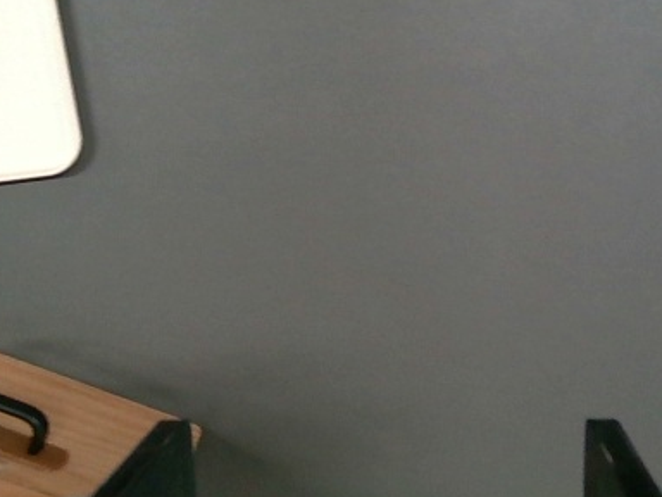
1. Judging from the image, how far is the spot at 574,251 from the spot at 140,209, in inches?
about 16.0 in
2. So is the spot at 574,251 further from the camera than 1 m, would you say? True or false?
false
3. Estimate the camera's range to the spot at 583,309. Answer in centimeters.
about 60.9 cm
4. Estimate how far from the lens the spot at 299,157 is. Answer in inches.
about 24.3 in
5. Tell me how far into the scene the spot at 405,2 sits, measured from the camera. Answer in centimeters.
about 58.0 cm
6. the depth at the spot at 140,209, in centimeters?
about 64.1 cm
